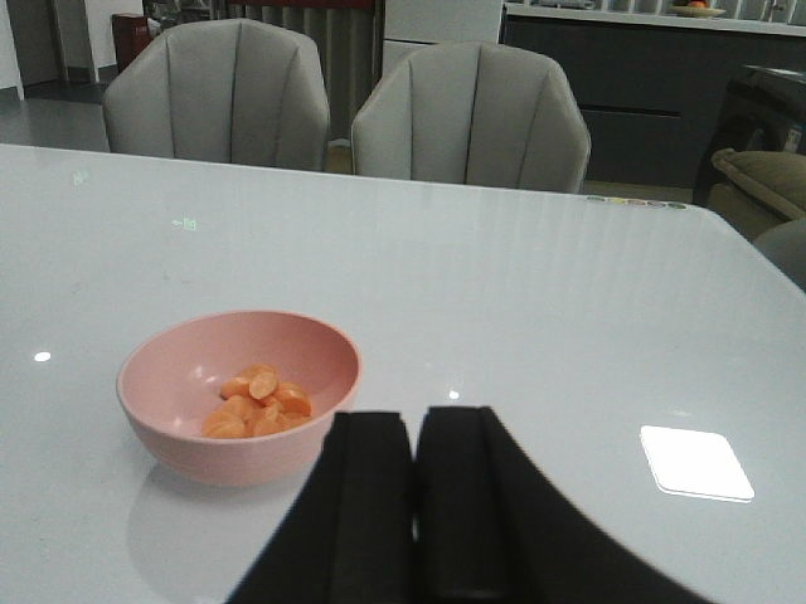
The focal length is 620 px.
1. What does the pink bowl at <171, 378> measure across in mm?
124
